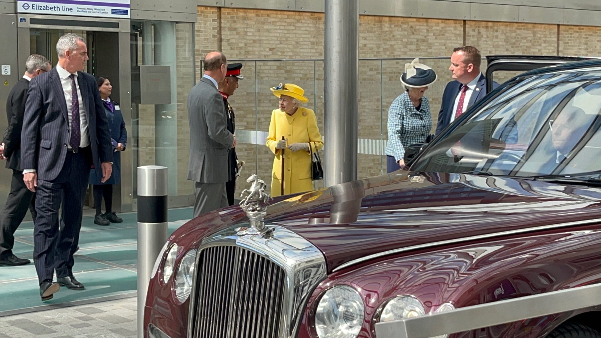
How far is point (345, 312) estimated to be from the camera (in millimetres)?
2791

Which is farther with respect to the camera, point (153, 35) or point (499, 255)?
point (153, 35)

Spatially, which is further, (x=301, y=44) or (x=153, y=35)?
(x=301, y=44)

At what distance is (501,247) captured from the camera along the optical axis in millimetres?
2904

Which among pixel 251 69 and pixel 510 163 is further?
pixel 251 69

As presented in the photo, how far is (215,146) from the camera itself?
7.54 meters

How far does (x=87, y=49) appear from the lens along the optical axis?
1243 centimetres

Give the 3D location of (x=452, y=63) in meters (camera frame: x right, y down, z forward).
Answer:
(1.37, -0.95, 7.30)

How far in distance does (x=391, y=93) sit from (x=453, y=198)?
8503mm

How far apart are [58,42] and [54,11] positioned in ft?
15.8

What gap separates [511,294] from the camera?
273 centimetres

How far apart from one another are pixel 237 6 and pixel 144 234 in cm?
1094

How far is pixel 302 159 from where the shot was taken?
29.3 feet

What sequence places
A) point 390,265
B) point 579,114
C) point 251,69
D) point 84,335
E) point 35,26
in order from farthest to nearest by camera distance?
point 251,69 → point 35,26 → point 84,335 → point 579,114 → point 390,265

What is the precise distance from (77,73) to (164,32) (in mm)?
6110

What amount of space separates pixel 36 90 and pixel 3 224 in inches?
80.0

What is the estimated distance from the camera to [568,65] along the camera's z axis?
4.52 meters

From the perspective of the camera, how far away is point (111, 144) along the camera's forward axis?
22.4 feet

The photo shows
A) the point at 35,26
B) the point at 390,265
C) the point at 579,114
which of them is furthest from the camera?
the point at 35,26

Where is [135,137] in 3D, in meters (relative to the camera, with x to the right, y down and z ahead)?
(-2.59, -0.49, 12.65)

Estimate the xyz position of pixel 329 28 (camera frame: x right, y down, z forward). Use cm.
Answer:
(23, -108, 621)

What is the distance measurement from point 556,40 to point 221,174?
50.4 feet

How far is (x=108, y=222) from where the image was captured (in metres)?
10.9
